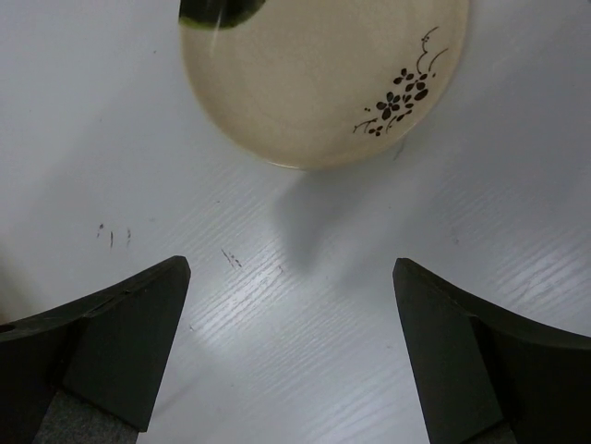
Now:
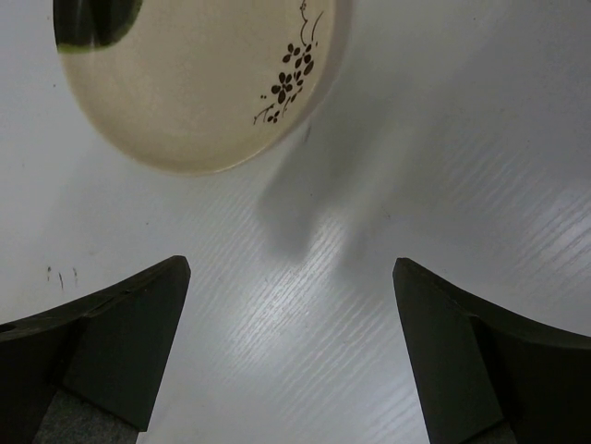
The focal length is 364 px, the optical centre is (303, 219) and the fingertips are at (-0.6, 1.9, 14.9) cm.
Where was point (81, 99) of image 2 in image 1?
[190, 72]
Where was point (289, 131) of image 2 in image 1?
[392, 148]
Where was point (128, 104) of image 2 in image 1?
[232, 87]
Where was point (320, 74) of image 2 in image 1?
[434, 103]
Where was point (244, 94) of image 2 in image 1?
[348, 102]
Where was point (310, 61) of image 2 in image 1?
[424, 89]
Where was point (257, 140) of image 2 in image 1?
[355, 147]
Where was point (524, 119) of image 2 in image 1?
out of view
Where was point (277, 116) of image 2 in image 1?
[380, 130]
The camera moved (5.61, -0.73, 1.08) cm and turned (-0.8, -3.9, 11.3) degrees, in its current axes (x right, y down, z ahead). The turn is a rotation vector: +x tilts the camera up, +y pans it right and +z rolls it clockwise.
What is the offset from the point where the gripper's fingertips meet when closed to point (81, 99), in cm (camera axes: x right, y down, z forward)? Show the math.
In image 1: (190, 72)
Lens distortion: small
Without the rotation = (190, 72) rotated by (0.8, 3.9, -11.3) degrees = (190, 92)
Parallax in x = 190 - 81 = 109 px
Pixels from centre = 190 - 303 = -113 px
Depth = (focal length × move right - pixels from centre × move ahead) / parallax = (364 × 5.61 - (-113) × 1.08) / 109 = (2042.04 - (-122.04)) / 109 = 2164.08 / 109 = 19.9 cm
Right of the camera ≈ -12.4 cm
Down from the camera ≈ -6.6 cm
From the fingertips = (right, down, depth) - fingertips = (-12.4, -6.6, 19.9) - (-0.6, 1.9, 14.9) = (-11.8, -8.5, 5.0) cm
If I closed now, would that point be between the fingertips? no
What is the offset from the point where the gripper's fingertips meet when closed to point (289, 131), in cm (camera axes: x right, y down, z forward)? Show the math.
In image 1: (392, 148)
Lens distortion: small
Without the rotation = (392, 148) rotated by (0.8, 3.9, -11.3) degrees = (402, 123)
Parallax in x = 402 - 289 = 113 px
Pixels from centre = 402 - 303 = 99 px
Depth = (focal length × move right - pixels from centre × move ahead) / parallax = (364 × 5.61 - 99 × 1.08) / 113 = (2042.04 - 106.92) / 113 = 1935.12 / 113 = 17.1 cm
Right of the camera = (x - centre x) × depth / focal length = (289 - 303) × 17.1 / 364 = -0.7 cm
Down from the camera = (y - centre y) × depth / focal length = (131 - 219) × 17.1 / 364 = -4.1 cm
From the fingertips = (right, down, depth) - fingertips = (-0.7, -4.1, 17.1) - (-0.6, 1.9, 14.9) = (-0.1, -6.0, 2.2) cm
If I closed now, would that point be between the fingertips? no
